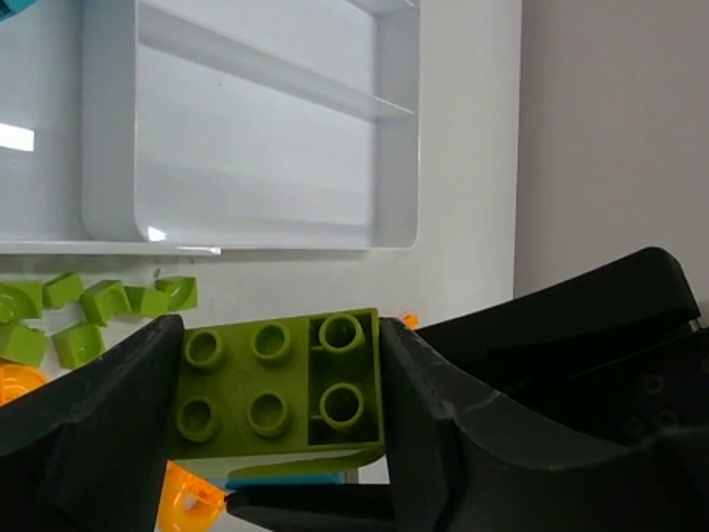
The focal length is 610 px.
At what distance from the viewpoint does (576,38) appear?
785 mm

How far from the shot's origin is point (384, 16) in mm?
466

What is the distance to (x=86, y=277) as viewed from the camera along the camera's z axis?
264 mm

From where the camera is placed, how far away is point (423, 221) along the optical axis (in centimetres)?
55.4

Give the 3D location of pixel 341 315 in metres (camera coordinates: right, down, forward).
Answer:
(-0.003, 0.011, 0.136)

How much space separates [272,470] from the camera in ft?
0.458

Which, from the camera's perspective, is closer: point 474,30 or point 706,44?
point 474,30

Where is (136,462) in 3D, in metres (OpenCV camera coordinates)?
(-0.040, 0.036, 0.108)

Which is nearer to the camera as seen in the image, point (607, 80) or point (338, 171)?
point (338, 171)

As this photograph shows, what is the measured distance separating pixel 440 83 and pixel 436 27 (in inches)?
1.99

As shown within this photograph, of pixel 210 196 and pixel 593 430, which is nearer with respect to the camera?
pixel 593 430

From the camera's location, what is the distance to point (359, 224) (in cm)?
45.6

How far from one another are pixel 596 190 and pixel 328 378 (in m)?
0.713

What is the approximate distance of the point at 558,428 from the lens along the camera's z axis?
83 mm

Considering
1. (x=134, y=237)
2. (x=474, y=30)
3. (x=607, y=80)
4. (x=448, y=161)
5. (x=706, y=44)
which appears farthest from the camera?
(x=607, y=80)

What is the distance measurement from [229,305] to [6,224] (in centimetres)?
13.6

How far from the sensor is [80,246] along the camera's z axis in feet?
0.703

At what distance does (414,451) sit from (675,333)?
10.2cm

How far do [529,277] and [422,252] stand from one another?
1.008 ft

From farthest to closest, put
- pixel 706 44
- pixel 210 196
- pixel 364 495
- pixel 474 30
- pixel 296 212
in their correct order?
pixel 706 44
pixel 474 30
pixel 296 212
pixel 210 196
pixel 364 495

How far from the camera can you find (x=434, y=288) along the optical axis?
22.70 inches

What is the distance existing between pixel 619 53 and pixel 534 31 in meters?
0.113

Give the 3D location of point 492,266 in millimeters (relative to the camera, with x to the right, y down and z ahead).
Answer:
(156, 1, 708)
